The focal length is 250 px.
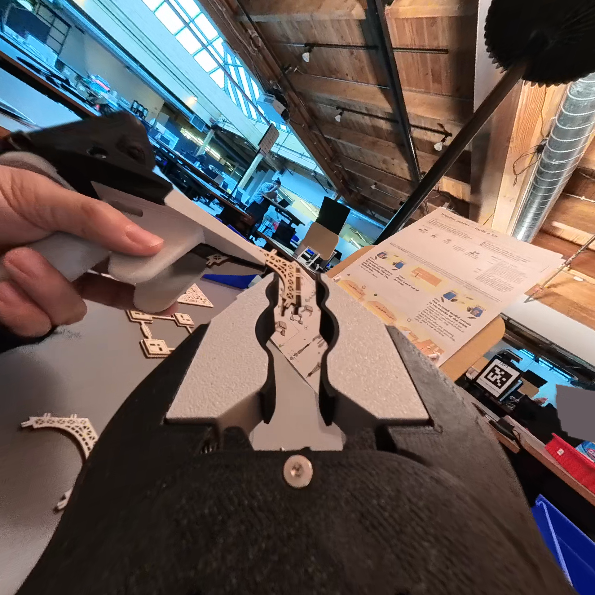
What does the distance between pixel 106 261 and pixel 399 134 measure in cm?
547.7

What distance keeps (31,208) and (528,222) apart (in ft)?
13.884

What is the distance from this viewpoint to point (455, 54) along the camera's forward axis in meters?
2.682

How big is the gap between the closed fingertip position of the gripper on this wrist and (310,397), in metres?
0.298

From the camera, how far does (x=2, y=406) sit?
0.153 m

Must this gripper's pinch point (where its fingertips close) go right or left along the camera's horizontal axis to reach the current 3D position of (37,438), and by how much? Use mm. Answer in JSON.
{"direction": "left", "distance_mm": 157}

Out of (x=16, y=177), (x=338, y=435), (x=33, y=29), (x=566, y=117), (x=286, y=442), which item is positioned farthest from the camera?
(x=33, y=29)

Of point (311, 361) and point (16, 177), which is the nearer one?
point (16, 177)

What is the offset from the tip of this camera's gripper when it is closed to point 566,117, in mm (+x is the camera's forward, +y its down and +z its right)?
(1582, -1238, 1866)

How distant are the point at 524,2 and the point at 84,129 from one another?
4.237 ft

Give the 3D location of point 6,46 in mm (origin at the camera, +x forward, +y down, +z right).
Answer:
(2155, -2163, -2513)

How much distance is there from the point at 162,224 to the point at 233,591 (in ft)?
0.484

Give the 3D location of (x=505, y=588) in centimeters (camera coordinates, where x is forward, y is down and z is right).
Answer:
(3.7, 4.3, 3.1)

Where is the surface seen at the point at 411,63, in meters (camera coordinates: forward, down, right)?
(3.116, -2.918, 1.422)

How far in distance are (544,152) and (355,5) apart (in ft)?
8.076

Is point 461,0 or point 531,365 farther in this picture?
point 531,365

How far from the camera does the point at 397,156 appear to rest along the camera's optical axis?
185.76 inches

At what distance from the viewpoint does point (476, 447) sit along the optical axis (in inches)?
2.26

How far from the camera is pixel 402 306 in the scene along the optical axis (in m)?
0.497

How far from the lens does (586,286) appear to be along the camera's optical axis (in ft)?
14.783

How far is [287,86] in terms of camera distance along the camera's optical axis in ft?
16.284

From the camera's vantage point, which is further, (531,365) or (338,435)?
(531,365)

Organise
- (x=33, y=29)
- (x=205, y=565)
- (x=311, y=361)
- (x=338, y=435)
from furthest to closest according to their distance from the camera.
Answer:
(x=33, y=29) > (x=311, y=361) > (x=338, y=435) > (x=205, y=565)

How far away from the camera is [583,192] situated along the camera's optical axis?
3.093 meters

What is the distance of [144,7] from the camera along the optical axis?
4.219 m

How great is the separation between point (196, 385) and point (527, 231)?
4.458 meters

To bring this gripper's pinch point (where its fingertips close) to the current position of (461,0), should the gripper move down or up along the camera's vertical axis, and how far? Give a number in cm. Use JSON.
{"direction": "up", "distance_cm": 243.4}
